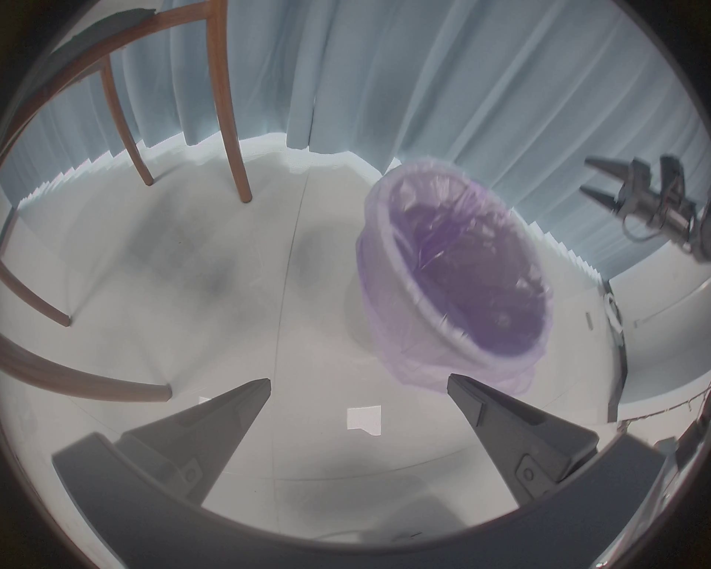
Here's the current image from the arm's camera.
<question>How much distance separates the camera from the spot at pixel [360, 411]?
a. 28.8 cm b. 58.7 cm</question>
<answer>a</answer>
<question>Which one is closer to the lens, the spot at pixel [443, 407] or the spot at pixel [513, 321], in this image?
a. the spot at pixel [443, 407] b. the spot at pixel [513, 321]</question>
<answer>b</answer>
<question>Is the camera more than 40 cm away from the spot at pixel [379, 399]?
a. No b. Yes</question>
<answer>a</answer>
<question>how far is the spot at pixel [247, 279] from the spot at pixel [513, 321] in real life
a. 40.7 cm b. 18.6 cm</question>
<answer>a</answer>
